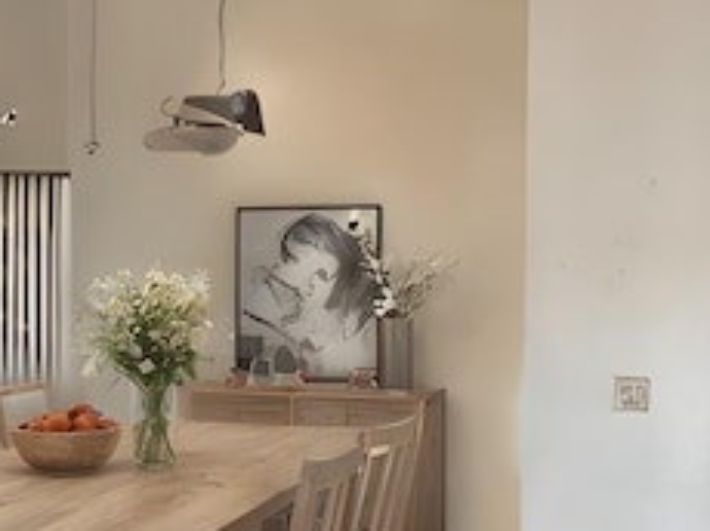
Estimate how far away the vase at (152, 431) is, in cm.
393.0
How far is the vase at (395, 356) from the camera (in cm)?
591.0
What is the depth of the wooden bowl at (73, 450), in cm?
376.8
